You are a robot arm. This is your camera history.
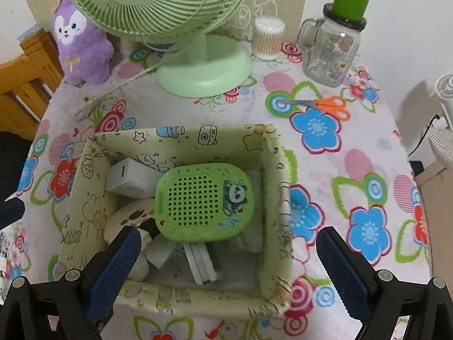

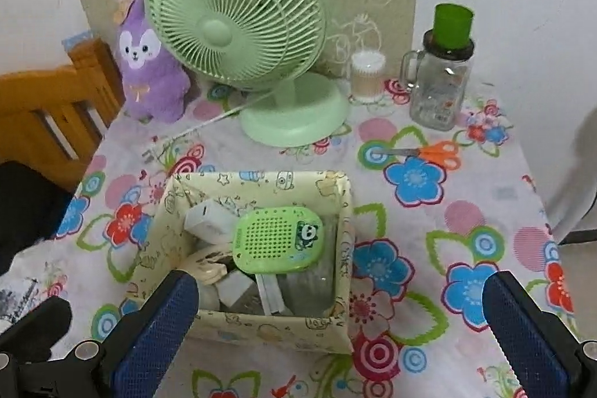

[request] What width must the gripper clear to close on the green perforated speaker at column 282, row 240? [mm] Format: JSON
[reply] {"result_mm": 91}
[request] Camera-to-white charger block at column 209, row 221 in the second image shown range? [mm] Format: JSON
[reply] {"result_mm": 351}
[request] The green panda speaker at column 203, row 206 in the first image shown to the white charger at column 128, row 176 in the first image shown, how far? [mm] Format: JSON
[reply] {"result_mm": 79}
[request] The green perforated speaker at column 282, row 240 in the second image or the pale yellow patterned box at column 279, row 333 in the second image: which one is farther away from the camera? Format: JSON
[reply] {"result": "green perforated speaker"}
